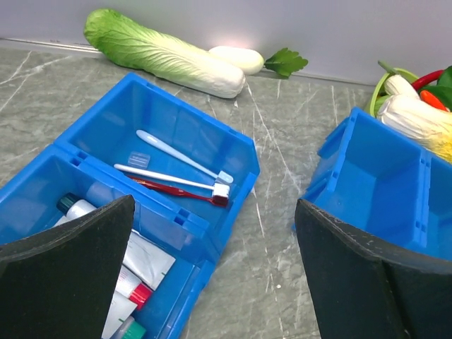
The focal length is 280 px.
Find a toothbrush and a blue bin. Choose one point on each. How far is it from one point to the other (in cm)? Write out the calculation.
Toothbrush: at (148, 138), depth ≈ 46.6 cm
Blue bin: at (191, 229), depth ≈ 31.0 cm
Offset across the image ≈ 15.1 cm
Depth offset = 46.6 - 31.0 = 15.6 cm
Straight-line distance = sqrt(offset across the image^2 + depth offset^2) = sqrt(15.1^2 + 15.6^2) = 21.7 cm
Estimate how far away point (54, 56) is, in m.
0.51
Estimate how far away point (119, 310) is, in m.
0.31
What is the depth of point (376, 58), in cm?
67.3
